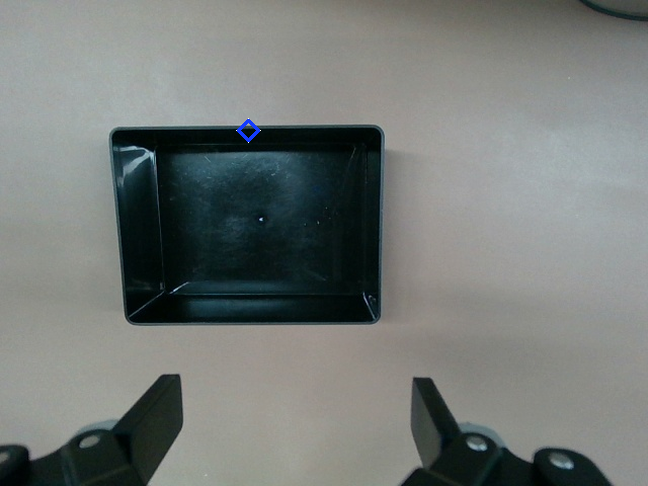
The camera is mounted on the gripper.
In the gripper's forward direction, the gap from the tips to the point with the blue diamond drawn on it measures 0.32 meters.
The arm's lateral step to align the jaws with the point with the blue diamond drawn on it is 0.08 meters left.
